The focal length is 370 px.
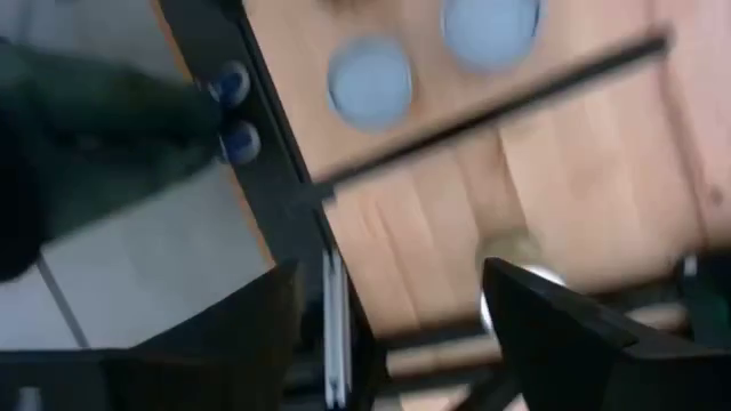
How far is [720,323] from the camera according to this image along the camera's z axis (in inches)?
12.41

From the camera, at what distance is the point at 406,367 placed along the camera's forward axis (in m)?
0.42

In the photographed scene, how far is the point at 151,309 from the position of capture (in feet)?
5.07

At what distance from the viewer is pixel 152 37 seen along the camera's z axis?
1326mm

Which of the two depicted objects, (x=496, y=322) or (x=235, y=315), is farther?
(x=496, y=322)

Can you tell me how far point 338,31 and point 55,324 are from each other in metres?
1.48

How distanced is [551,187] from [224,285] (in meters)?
1.39

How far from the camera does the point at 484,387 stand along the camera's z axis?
0.30 metres

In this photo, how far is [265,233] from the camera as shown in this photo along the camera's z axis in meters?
1.34

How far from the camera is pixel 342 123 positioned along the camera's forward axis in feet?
1.24

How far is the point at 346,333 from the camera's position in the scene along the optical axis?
39.1 cm

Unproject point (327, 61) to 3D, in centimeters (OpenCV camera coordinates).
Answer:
(-3.5, -14.5, 36.6)

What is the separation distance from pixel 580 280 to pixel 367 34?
314 millimetres

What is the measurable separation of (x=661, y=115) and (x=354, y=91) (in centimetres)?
26.7

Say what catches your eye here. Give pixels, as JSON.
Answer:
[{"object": "white-topped can", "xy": [545, 274]}]

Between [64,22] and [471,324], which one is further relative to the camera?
[64,22]

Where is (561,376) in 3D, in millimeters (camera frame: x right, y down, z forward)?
(39, 33, 71)

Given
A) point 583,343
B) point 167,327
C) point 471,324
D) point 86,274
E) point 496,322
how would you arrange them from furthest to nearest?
point 167,327, point 86,274, point 471,324, point 496,322, point 583,343
